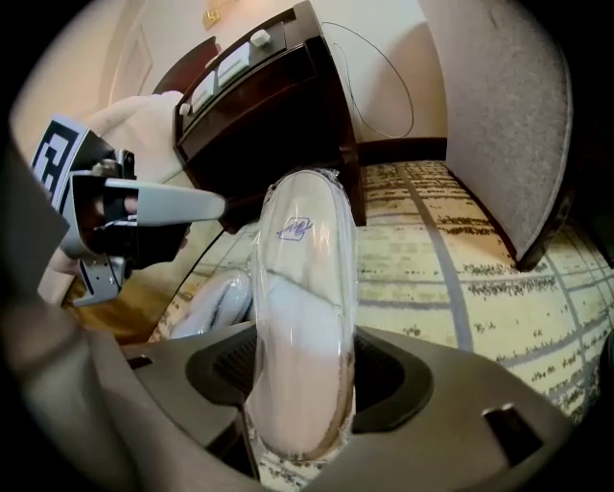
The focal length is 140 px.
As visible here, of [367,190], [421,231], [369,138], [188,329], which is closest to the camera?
[188,329]

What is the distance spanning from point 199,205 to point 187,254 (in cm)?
45.9

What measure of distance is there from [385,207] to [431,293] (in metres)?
0.254

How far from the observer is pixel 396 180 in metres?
0.444

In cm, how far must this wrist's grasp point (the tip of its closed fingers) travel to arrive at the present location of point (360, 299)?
13.5

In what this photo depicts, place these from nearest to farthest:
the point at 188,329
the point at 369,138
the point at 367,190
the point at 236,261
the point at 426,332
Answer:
the point at 426,332 → the point at 188,329 → the point at 236,261 → the point at 367,190 → the point at 369,138

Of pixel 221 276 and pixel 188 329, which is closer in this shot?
pixel 188 329

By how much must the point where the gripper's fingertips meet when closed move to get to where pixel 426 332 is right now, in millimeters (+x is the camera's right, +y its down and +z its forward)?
(159, 55, 34)

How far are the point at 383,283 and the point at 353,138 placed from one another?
0.248 meters

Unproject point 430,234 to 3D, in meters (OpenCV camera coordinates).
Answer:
(0.248, -0.027, 0.243)

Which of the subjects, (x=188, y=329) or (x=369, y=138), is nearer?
(x=188, y=329)

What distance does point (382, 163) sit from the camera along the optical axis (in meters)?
0.599

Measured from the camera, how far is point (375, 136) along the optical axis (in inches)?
21.49

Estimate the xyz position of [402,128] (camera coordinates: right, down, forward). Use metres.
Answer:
(0.427, -0.544, 0.474)

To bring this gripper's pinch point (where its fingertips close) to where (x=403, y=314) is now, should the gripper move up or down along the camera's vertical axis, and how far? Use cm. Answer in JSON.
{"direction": "down", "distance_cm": 3.8}

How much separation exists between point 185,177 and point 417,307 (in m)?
0.700

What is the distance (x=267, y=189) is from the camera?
0.373 metres

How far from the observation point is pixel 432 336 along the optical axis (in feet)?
0.436

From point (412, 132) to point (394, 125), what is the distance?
3.41 inches

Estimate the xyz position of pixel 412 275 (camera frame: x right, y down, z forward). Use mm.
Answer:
(168, 43, 203)

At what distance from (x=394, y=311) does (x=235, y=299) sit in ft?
0.812

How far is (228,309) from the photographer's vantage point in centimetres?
21.0

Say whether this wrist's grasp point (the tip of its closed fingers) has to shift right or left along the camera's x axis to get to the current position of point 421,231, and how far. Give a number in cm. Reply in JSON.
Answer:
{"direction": "right", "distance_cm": 24.5}

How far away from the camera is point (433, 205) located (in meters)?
0.299

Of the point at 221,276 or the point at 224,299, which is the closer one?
the point at 224,299

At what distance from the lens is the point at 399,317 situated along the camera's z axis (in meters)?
0.168

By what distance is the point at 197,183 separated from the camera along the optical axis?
1.288 ft
